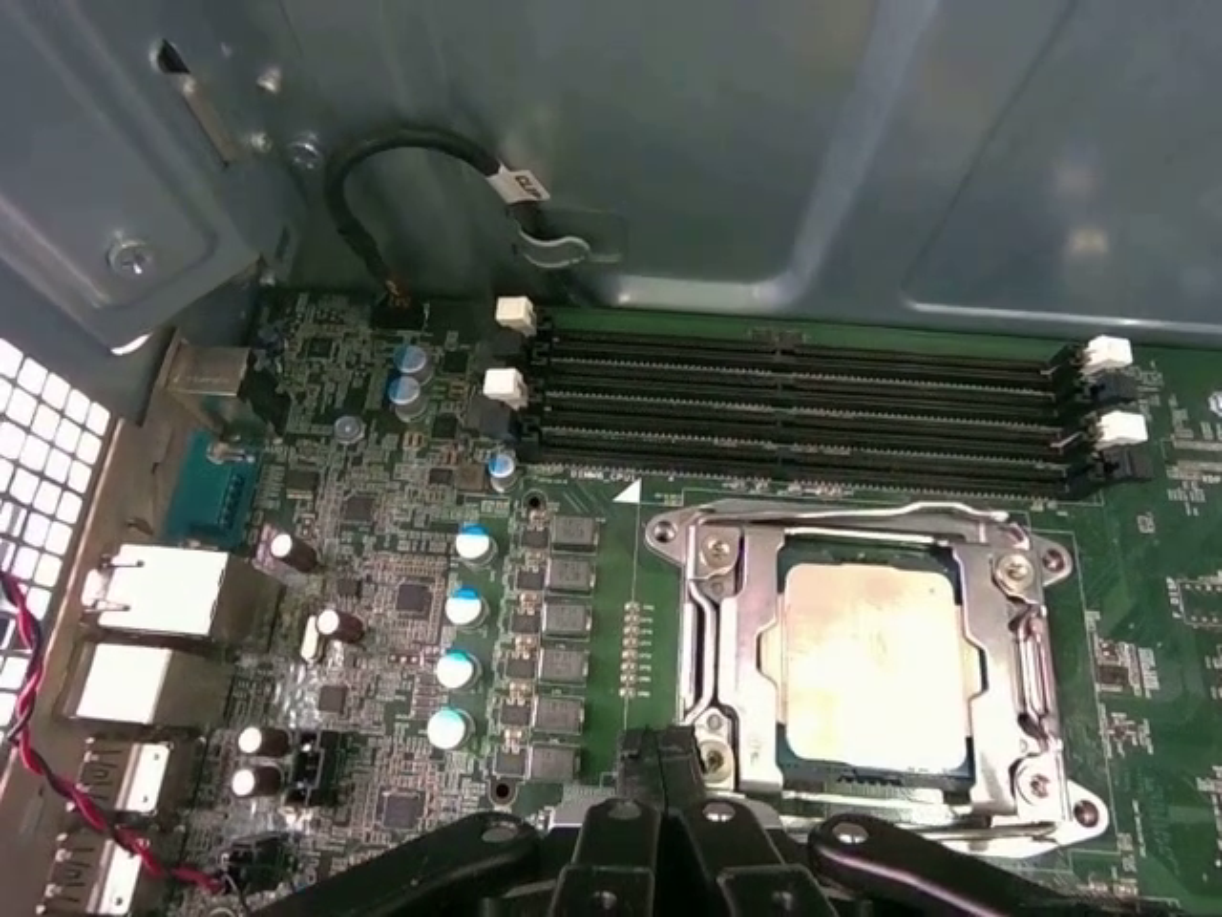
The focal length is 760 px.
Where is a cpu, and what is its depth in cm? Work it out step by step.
Pixel: (871, 660)
Edges: (872, 564), (872, 767)
Apparent span = 767 - 564 = 203 px
Actual span ~ 4.3 cm
Distance = focal length * actual span / apparent span = 760 * 4.3 / 203 = 16.1 cm
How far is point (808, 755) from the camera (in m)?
0.16
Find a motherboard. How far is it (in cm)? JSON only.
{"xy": [382, 572], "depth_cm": 18.1}
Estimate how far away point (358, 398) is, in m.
0.20
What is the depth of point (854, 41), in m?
0.13
